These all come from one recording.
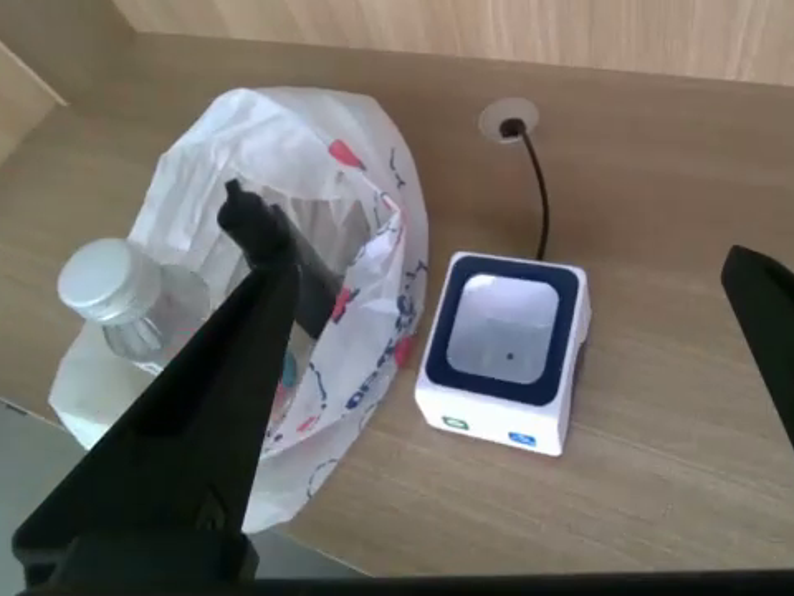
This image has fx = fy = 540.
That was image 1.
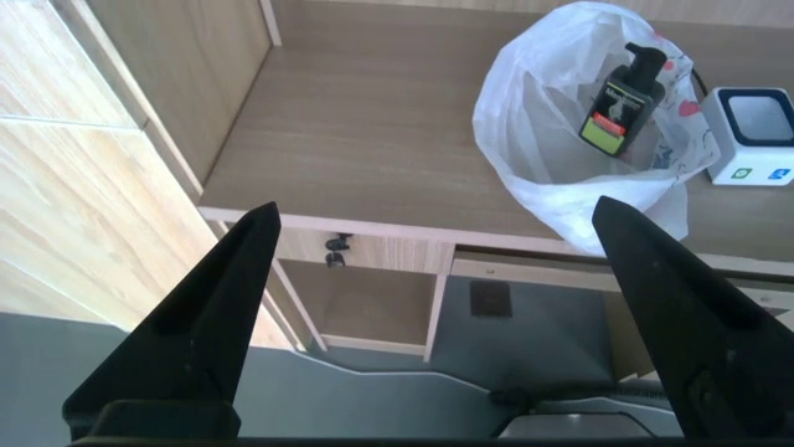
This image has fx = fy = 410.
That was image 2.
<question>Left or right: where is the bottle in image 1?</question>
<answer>Left.</answer>
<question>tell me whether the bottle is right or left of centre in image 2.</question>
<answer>Right.</answer>
